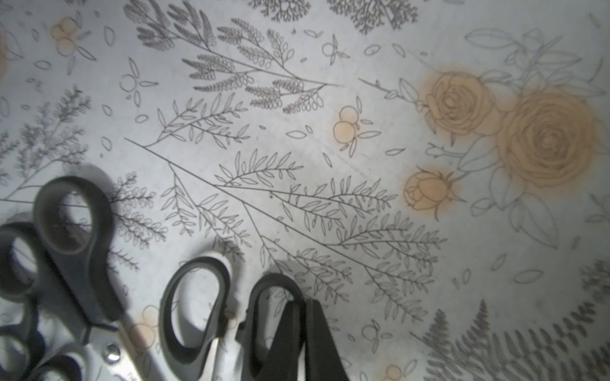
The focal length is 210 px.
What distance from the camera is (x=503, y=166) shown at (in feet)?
0.31

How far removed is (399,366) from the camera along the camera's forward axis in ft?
0.32

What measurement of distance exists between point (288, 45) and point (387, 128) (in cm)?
5.9

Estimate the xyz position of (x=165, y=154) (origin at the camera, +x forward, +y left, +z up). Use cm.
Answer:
(10.4, 6.6, 1.6)

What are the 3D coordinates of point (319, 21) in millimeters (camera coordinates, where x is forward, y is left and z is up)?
(101, -8, 75)

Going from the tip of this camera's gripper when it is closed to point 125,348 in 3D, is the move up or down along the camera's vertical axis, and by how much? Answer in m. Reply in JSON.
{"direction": "down", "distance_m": 0.018}

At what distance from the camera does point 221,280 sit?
97 millimetres

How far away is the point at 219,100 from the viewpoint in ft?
0.34

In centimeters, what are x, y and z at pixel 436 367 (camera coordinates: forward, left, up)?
(9.6, -6.0, -7.4)

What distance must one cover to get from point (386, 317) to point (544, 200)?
85 millimetres

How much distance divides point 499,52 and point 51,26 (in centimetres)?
21.7

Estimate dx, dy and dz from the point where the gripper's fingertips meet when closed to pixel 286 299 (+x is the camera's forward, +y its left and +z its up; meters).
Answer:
(0.004, 0.008, 0.003)

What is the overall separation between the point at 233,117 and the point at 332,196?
0.192 ft

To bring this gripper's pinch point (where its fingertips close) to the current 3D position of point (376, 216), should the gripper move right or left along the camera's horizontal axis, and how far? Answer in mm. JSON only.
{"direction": "right", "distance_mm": 33}

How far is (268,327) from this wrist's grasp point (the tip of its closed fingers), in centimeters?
1.8

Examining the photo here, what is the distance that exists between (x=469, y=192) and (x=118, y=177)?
16.5 cm

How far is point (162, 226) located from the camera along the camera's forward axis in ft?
0.34

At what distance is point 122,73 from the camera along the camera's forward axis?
105mm

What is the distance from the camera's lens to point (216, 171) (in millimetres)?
102

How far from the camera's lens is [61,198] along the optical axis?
0.345ft

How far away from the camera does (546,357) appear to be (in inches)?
3.68

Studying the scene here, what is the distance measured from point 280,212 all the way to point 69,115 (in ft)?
0.38
